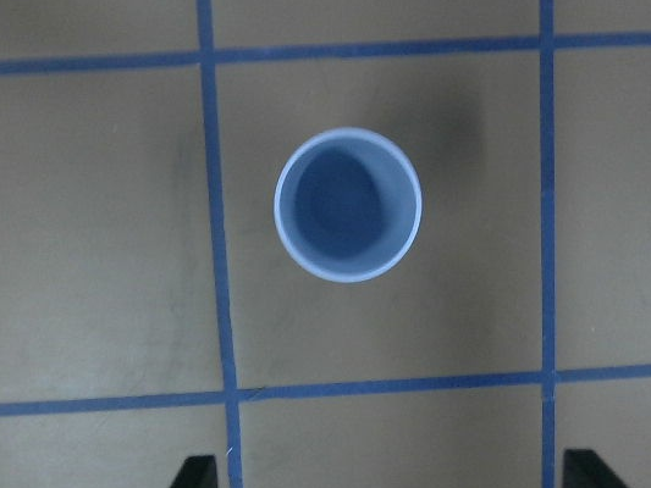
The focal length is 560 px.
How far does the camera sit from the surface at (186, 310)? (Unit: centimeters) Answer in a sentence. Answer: The distance between the camera and the surface at (186, 310) comes out to 40.9 cm.
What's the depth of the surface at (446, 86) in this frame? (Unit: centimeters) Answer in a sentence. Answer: From where the picture was taken, the surface at (446, 86) is about 39.2 cm away.
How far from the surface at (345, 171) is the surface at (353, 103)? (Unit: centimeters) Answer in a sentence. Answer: The surface at (345, 171) lies at a distance from the surface at (353, 103) of about 4.7 cm.
